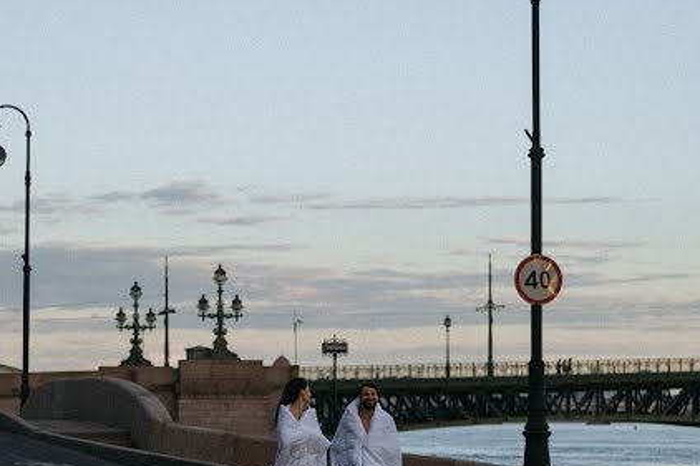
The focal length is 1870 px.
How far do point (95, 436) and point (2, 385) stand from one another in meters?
35.1

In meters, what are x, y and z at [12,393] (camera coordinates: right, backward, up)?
(-12.92, -70.90, -6.17)

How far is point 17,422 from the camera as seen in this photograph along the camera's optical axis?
123 feet

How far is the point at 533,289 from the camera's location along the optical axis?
21.6 m

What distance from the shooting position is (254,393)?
242ft

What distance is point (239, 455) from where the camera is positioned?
3004 centimetres

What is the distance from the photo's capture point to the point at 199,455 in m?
31.7

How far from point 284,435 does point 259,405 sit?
58955 millimetres

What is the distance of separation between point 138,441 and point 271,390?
1528 inches

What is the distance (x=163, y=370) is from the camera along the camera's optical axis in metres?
73.2

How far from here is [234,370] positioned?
7346 centimetres

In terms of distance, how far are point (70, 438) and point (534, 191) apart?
14.9 meters

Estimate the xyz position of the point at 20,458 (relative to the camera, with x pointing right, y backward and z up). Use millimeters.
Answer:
(-5519, -31055, -3787)

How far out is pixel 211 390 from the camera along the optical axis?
72.7m

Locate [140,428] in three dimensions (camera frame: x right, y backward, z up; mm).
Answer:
(-4051, -35900, -3784)

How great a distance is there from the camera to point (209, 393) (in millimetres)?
72525
